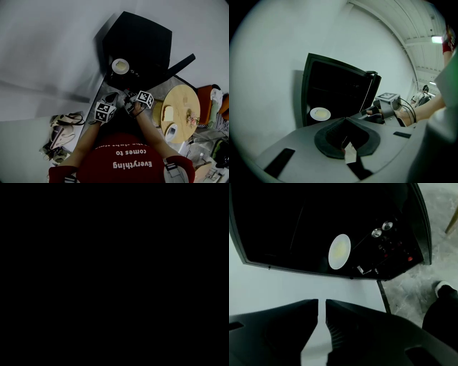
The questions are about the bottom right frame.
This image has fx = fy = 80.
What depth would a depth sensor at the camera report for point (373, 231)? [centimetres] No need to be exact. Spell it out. Forty centimetres.
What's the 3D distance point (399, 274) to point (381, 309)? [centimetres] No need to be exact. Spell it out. Thirty-three centimetres.
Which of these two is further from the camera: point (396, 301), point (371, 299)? Point (396, 301).
